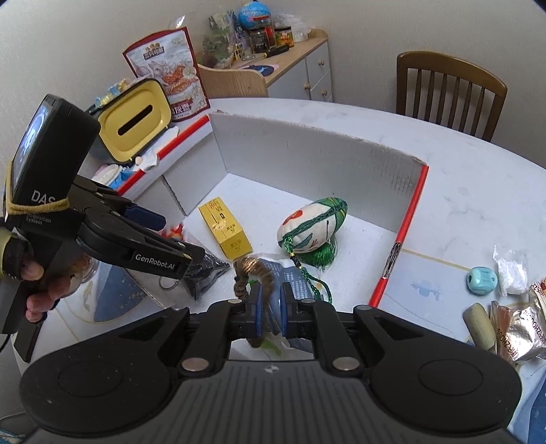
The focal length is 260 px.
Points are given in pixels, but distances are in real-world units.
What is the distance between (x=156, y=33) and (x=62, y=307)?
562mm

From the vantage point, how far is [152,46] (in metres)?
0.421

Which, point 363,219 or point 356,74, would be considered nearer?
point 363,219

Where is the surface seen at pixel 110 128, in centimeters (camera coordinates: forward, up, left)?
(40.3, 18.3, 31.5)

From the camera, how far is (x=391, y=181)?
230 millimetres

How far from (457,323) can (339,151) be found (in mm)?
218

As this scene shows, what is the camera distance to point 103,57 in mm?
445

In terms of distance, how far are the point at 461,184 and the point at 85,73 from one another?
80.8cm

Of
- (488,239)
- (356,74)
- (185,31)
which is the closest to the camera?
(488,239)

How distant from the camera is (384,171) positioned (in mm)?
228

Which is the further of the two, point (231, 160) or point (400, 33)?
point (400, 33)

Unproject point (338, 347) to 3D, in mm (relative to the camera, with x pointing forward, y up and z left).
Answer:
(62, -34, -18)

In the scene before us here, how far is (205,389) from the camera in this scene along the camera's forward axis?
46 millimetres

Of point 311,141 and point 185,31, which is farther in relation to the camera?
point 185,31

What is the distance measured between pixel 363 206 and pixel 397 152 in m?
0.086

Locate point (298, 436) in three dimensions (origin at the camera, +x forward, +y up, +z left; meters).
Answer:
(0.034, -0.038, -0.005)

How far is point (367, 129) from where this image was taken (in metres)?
0.411

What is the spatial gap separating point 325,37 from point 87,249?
110.8cm

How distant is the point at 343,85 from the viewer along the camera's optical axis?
101.7 centimetres

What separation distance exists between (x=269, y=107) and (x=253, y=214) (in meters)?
0.304

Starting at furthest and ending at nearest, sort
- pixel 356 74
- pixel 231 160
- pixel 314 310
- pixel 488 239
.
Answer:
pixel 356 74, pixel 231 160, pixel 488 239, pixel 314 310

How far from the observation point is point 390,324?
0.077 meters

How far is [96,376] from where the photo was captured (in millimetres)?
41
